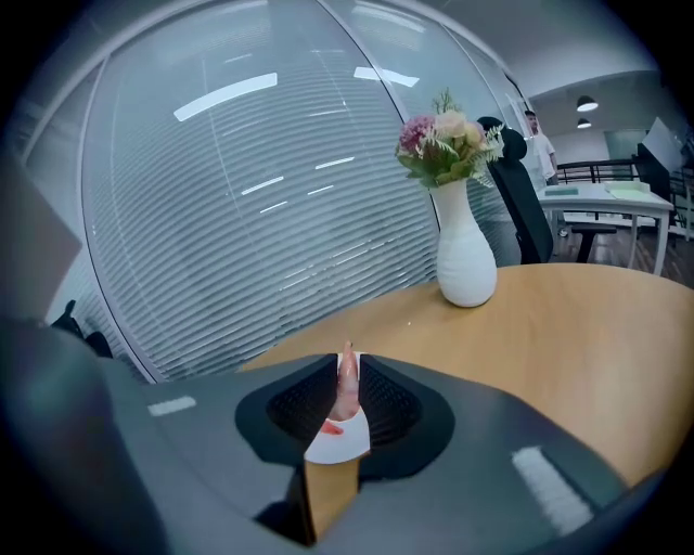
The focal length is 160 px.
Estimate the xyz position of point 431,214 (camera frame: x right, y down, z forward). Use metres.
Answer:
(0.273, -0.203, 0.490)

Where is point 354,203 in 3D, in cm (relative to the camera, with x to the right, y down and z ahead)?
(1.5, -19.0, 41.0)

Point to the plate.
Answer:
(338, 443)

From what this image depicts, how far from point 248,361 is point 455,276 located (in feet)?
1.76

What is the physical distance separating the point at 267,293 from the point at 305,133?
422 millimetres

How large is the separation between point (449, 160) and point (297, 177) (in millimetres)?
330

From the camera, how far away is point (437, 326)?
239mm

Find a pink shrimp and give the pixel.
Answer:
(345, 383)

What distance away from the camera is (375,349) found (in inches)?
9.75

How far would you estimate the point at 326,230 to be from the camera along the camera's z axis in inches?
15.82

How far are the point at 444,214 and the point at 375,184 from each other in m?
0.26

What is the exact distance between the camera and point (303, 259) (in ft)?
1.30

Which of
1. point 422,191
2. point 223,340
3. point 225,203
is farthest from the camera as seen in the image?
point 422,191

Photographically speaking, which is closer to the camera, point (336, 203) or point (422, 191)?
point (336, 203)

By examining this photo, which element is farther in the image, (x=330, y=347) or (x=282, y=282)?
(x=282, y=282)

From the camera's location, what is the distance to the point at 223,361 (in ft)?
1.20

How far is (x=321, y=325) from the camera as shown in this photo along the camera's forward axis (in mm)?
383

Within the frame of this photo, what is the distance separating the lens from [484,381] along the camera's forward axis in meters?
0.13

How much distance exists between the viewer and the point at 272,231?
363mm
